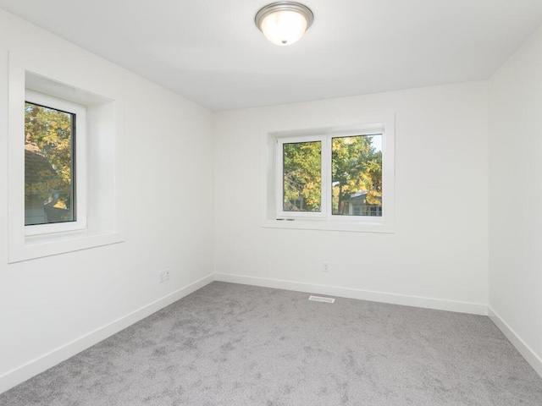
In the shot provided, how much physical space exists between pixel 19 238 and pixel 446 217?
353cm

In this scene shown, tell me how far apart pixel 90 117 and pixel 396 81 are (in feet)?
9.30

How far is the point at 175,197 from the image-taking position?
338cm

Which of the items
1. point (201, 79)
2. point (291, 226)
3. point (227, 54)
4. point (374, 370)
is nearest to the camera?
point (374, 370)

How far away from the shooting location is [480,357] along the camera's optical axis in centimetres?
222

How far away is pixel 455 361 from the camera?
216cm

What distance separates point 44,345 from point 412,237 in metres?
3.25

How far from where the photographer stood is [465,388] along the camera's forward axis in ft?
6.14

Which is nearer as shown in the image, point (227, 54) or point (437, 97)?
point (227, 54)

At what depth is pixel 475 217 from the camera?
9.84 feet

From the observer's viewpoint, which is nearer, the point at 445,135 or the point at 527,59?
the point at 527,59

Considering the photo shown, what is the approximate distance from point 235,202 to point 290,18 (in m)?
2.50

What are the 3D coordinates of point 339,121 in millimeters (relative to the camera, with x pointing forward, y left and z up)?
(3473, -767, 920)

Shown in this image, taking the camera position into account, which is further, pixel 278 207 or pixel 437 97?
pixel 278 207

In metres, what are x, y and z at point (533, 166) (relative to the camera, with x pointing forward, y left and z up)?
(2.09, -1.78, 0.25)

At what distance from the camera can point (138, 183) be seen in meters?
2.88

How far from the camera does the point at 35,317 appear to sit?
2.02m

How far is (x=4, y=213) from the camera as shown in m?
1.85

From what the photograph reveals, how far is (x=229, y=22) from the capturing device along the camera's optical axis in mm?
1973

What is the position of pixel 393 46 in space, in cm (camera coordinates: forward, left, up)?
(229, -91, 116)

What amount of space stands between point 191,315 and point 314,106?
2.62 m

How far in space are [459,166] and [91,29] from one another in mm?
3299

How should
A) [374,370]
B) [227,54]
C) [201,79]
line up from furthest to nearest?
[201,79] > [227,54] > [374,370]
